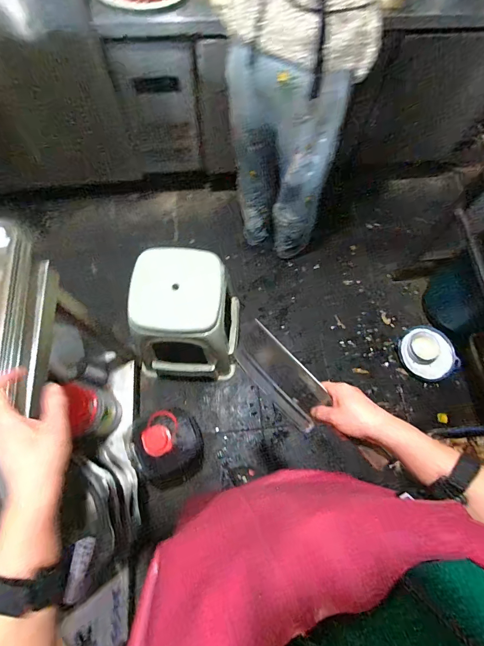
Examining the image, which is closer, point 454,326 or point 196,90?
point 196,90

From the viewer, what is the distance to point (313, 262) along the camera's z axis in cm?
167.2

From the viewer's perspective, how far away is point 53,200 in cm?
157.0

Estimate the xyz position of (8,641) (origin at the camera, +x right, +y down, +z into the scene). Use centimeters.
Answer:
(-20.6, 28.1, 30.2)

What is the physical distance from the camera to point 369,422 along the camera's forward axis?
0.460m

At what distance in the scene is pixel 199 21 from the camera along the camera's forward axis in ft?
3.787

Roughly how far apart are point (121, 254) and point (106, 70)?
2.445 ft

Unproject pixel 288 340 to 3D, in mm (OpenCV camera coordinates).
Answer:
(214, 81, 1589)

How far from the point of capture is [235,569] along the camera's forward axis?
0.258 metres

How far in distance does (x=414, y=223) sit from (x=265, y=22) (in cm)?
111.9

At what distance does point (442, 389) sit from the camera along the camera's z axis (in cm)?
144.4

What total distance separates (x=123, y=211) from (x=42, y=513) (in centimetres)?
157.3

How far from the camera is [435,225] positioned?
4.842ft

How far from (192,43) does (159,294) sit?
0.835m

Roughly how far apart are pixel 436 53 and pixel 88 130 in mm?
1382

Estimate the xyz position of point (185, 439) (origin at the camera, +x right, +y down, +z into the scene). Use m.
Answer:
(-0.227, 0.471, 1.386)

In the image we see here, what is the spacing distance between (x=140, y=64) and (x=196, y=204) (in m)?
0.615

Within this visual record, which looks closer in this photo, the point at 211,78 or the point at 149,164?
the point at 211,78

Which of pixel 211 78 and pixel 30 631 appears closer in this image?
pixel 30 631

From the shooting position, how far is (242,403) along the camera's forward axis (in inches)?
56.38

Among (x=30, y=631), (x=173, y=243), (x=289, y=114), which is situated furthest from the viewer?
(x=173, y=243)

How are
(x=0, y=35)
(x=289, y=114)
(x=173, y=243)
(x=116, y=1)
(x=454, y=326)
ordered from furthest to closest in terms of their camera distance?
(x=173, y=243)
(x=454, y=326)
(x=0, y=35)
(x=116, y=1)
(x=289, y=114)

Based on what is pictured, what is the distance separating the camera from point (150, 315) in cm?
108.7
